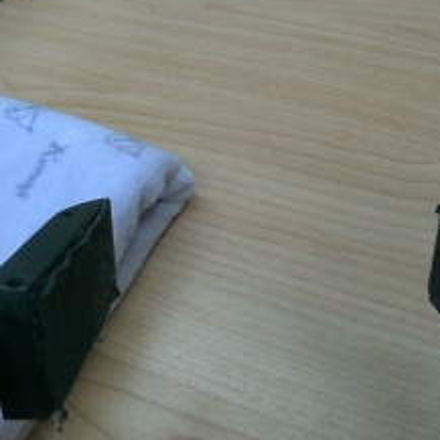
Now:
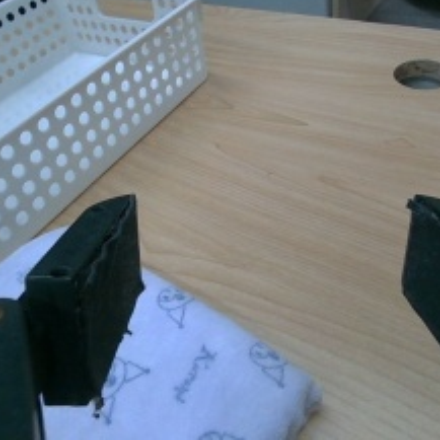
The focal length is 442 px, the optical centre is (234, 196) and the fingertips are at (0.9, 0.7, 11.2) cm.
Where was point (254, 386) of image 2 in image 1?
[104, 159]
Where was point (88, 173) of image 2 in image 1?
out of view
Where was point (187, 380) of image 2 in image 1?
[32, 175]
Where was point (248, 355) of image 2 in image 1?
[103, 140]
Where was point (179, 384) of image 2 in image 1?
[23, 181]
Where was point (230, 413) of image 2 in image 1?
[77, 193]
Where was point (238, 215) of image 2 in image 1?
[115, 47]
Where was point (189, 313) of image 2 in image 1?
[40, 118]
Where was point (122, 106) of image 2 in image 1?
out of view
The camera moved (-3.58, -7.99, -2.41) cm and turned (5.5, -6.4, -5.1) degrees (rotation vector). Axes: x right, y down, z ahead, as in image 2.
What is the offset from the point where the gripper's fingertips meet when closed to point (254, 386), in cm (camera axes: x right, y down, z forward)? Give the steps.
Same point in image 1: (104, 159)
Lens distortion: small
With the camera's turn undone = (104, 159) rotated by (-5.5, 6.4, 5.1) degrees = (158, 193)
Disparity in y = 193 - 386 = -193 px
Pixels from centre = 193 - 196 = -3 px
Depth = (focal length * move down - pixels from centre * move ahead) / disparity = (442 * (-7.99) - (-3) * (-2.41)) / (-193) = (-3531.58 - 7.23) / (-193) = -3538.81 / (-193) = 18.3 cm
Right of the camera = (x - centre x) * depth / focal length = (254 - 234) * 18.3 / 442 = 0.8 cm
Down from the camera = (y - centre y) * depth / focal length = (386 - 196) * 18.3 / 442 = 7.9 cm
From the fingertips = (right, down, depth) - fingertips = (0.8, 7.9, 18.3) - (0.9, 0.7, 11.2) = (-0.1, 7.2, 7.1) cm
Between the fingers? no
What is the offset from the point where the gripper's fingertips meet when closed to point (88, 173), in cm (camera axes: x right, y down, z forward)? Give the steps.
Same point in image 1: out of view, so can't triangulate
Depth ~ 33.0 cm
Right of the camera = (x - centre x) * depth / focal length = (88 - 234) * 33.0 / 442 = -10.9 cm
Down from the camera = (y - centre y) * depth / focal length = (173 - 196) * 33.0 / 442 = -1.7 cm
From the fingertips = (right, down, depth) - fingertips = (-10.9, -1.7, 33.0) - (0.9, 0.7, 11.2) = (-11.8, -2.4, 21.8) cm
Between the fingers? no
